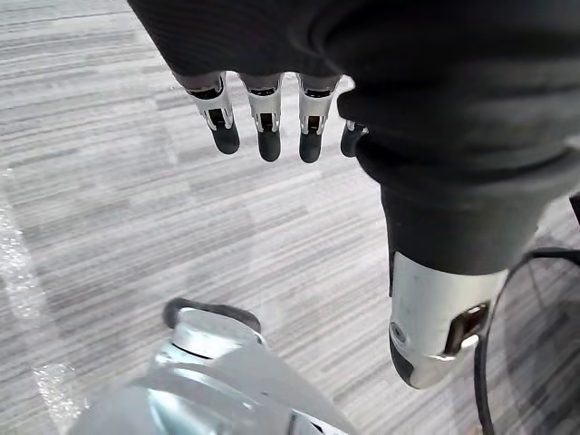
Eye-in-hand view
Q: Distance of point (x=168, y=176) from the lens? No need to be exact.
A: about 53 cm
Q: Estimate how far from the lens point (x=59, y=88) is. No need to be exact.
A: about 50 cm
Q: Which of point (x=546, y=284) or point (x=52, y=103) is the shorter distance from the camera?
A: point (x=52, y=103)
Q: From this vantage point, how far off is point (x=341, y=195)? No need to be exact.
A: about 66 cm
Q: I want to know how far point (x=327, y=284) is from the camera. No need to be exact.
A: about 62 cm
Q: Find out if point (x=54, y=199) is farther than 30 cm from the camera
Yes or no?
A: yes
